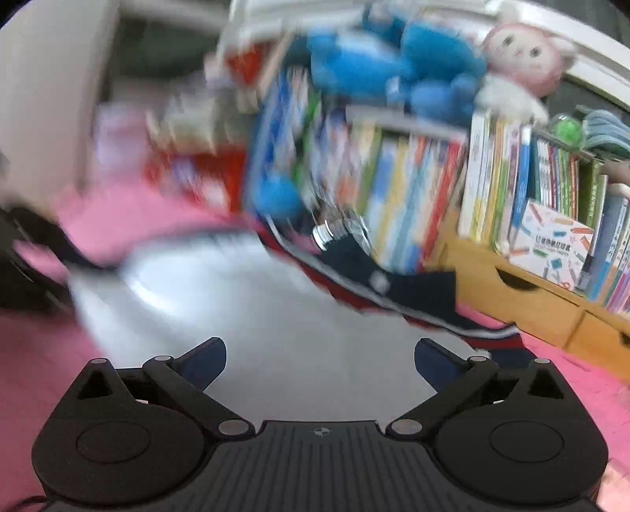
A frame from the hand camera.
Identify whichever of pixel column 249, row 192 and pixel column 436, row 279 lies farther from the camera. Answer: Pixel column 249, row 192
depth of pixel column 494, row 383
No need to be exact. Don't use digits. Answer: Seven centimetres
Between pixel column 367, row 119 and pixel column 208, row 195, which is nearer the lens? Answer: Pixel column 367, row 119
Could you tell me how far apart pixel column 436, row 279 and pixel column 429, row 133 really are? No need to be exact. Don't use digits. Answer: Twenty-two centimetres
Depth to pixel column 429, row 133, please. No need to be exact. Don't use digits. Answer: Thirty-eight centimetres
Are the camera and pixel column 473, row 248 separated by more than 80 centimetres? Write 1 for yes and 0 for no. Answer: 0
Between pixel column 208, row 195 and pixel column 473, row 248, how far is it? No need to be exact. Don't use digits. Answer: Forty-nine centimetres
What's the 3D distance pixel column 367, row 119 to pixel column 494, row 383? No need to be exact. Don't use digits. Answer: Forty-three centimetres
